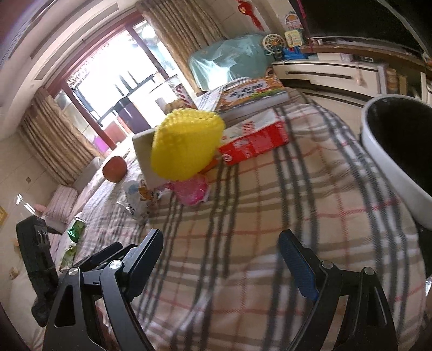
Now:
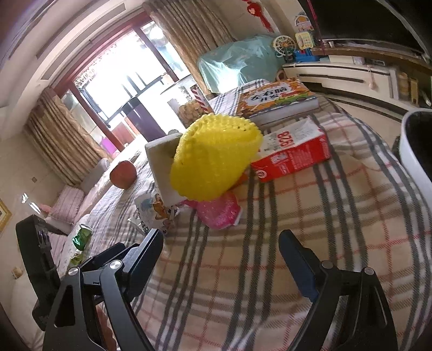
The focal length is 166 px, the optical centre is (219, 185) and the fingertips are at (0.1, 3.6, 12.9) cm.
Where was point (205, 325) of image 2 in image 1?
[177, 289]
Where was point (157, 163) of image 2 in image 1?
[141, 151]
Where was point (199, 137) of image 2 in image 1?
[171, 127]
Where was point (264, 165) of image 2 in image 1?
[228, 149]
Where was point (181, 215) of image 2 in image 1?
[162, 198]
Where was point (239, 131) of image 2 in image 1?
[205, 122]
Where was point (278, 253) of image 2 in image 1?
[237, 222]
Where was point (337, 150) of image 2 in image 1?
[296, 135]
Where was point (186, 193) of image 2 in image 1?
[163, 175]
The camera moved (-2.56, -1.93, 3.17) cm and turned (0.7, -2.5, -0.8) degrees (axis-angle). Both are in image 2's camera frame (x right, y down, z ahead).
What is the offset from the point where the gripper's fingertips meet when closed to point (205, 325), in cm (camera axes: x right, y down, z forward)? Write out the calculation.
Match in image 1: (177, 289)
Lens distortion: too large to triangulate
Depth ≈ 10.9 cm
Right of the camera ≈ -1.2 cm
Down from the camera ≈ 12.6 cm
Offset = (right, down, depth) - fingertips = (-1.2, 12.6, 10.9) - (0.1, 3.6, 12.9) = (-1.3, 9.0, -2.0) cm
Between the fingers? no
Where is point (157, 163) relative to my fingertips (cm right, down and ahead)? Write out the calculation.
Match in image 1: (141, 151)
Lens distortion: too large to triangulate
Depth ≈ 16.5 cm
Right of the camera ≈ -6.5 cm
Down from the camera ≈ -2.3 cm
Offset = (right, down, depth) - fingertips = (-6.5, -2.3, 16.5) - (0.1, 3.6, 12.9) = (-6.6, -5.9, 3.6) cm
Between the fingers? no
